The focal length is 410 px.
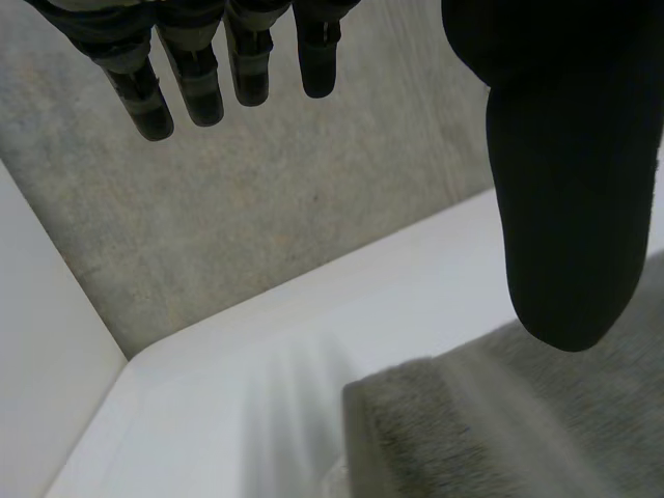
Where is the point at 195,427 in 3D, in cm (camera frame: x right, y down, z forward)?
(-12.2, 15.6, 36.0)

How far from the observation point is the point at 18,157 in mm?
532

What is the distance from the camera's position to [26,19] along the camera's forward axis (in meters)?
0.50

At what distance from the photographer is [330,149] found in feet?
2.00

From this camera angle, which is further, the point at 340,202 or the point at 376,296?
the point at 340,202

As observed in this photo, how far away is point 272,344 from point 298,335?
31 mm

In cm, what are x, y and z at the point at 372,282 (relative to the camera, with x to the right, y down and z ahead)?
(4.9, 3.7, 50.0)

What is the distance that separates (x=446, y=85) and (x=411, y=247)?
0.26 metres

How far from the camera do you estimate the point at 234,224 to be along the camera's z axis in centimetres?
60.8

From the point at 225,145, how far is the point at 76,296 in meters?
0.29

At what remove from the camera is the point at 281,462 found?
278 mm

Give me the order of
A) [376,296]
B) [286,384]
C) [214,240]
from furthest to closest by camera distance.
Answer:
[214,240] > [376,296] > [286,384]

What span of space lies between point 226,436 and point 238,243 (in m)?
0.33

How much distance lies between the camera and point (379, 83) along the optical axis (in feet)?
1.97

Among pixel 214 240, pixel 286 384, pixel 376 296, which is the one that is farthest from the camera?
pixel 214 240

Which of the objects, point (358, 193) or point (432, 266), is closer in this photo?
point (432, 266)

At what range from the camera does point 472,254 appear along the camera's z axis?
46.1 cm

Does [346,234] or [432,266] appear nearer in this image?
[432,266]

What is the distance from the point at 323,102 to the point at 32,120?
38.6 cm

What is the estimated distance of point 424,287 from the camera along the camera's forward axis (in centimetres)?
43.3

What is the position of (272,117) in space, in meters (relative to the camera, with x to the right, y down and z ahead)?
(-0.087, -0.194, 0.584)

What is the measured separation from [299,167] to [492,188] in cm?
32.0

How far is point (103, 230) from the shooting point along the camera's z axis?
0.57 metres
